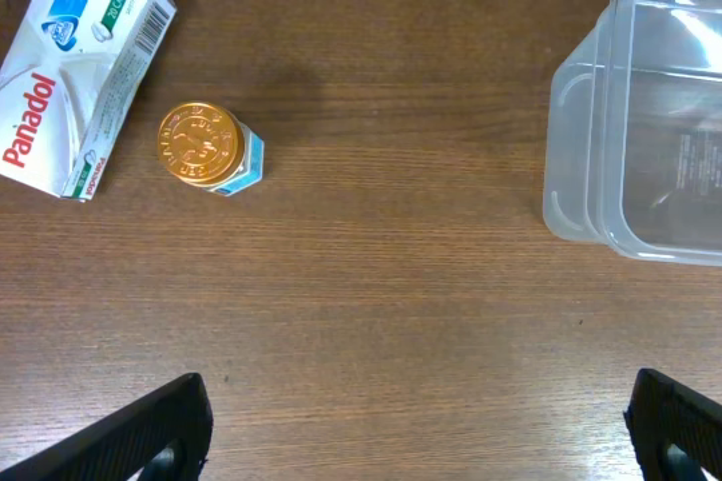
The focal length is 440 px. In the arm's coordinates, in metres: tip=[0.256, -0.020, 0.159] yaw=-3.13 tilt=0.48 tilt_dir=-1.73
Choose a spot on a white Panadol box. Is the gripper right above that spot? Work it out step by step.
White Panadol box: pixel (88, 40)
Spot straight below the gripper: (396, 302)
Error right in the image ≈ -0.159 m
Error up in the image ≈ 0.137 m
Image right, in the arm's axes = (cos(yaw), sin(yaw)) = (cos(-3.13), sin(-3.13)) = (-1.000, -0.012)
Image up, in the arm's axes = (-sin(yaw), cos(yaw)) = (0.012, -1.000)
Move = error right × image right + error up × image up = -0.159 × (-1.000, -0.012) + 0.137 × (0.012, -1.000) = (0.161, -0.135) m
New position = tip + move = (0.256, -0.020) + (0.161, -0.135) = (0.417, -0.155) m
Distance to move = √(0.161² + (-0.135)²) = 0.210 m
Lined up (within 0.02 m)? 0.210 ≥ 0.02, so no
